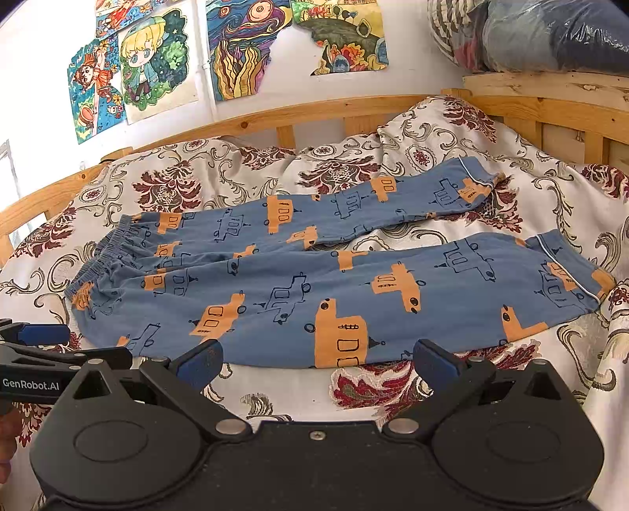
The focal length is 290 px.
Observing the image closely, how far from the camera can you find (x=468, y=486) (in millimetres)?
36

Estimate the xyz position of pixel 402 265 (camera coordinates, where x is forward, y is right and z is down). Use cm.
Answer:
(31.4, 9.1, -0.6)

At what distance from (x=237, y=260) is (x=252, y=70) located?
0.69 meters

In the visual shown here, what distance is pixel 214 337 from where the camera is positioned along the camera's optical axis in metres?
0.25

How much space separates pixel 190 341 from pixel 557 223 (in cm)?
43.4

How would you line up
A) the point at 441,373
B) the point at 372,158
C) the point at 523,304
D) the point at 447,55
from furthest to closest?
the point at 447,55 > the point at 372,158 > the point at 523,304 > the point at 441,373

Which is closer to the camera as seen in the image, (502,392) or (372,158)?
(502,392)

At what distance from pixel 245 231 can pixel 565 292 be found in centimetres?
44.7

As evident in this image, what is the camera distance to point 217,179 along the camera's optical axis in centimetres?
60.6

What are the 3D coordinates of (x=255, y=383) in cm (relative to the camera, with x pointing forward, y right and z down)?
(21.0, -4.8, 8.6)

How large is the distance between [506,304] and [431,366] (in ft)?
0.56

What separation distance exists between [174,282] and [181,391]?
12.34 inches

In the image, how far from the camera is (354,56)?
0.69 metres

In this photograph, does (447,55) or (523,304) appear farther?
(447,55)

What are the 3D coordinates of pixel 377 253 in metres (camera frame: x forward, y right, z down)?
(0.336, 0.069, -0.020)

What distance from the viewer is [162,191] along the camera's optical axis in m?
0.53

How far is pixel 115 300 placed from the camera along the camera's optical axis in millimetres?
315

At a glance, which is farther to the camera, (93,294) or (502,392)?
(93,294)

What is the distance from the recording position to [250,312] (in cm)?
28.8

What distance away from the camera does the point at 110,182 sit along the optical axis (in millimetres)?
515

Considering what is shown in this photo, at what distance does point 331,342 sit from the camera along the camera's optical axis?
227 millimetres

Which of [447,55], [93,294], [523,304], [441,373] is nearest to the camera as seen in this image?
[441,373]

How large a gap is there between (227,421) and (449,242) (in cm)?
33.6
